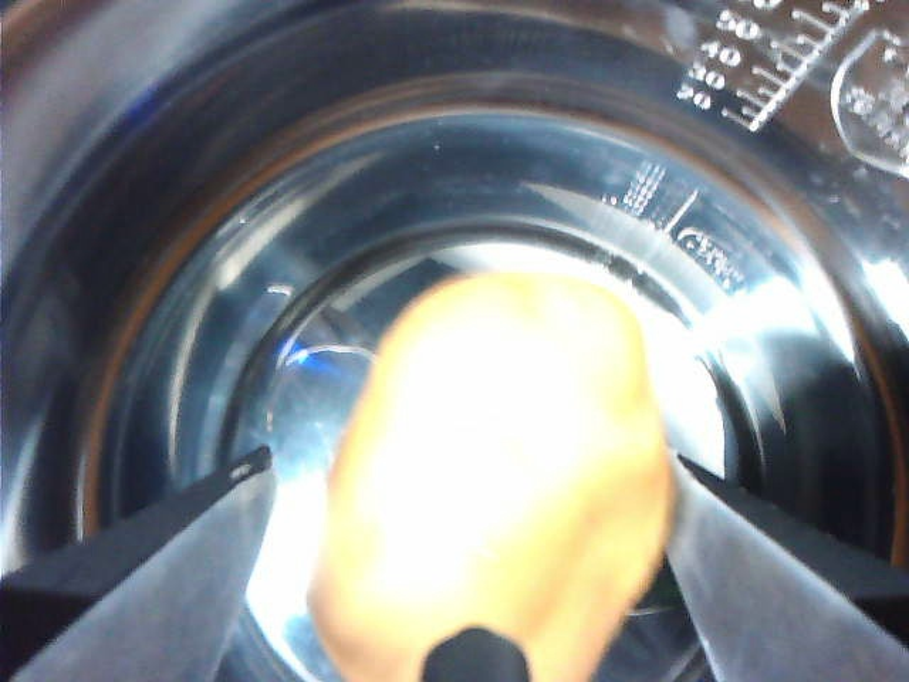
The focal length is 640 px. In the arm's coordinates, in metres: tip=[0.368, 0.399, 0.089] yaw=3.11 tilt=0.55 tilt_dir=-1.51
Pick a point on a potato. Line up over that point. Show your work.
Potato: at (497, 485)
Where the gripper would land: (465, 462)
Error right in the picture ≈ 0.006 m
Error up in the picture ≈ -0.003 m
Picture right, in the arm's axes = (cos(yaw), sin(yaw)) = (cos(3.11), sin(3.11)) = (-1.000, 0.032)
Picture up, in the arm's axes = (-sin(yaw), cos(yaw)) = (-0.032, -1.000)
Move = error right × picture right + error up × picture up = 0.006 × (-1.000, 0.032) + (-0.003) × (-0.032, -1.000) = (-0.006, 0.003) m
New position = tip + move = (0.368, 0.399) + (-0.006, 0.003) = (0.362, 0.402) m
Distance to move = √((-0.006)² + 0.003²) = 0.007 m
Lined up before moving (within 0.02 m)? 0.007 < 0.02, so yes
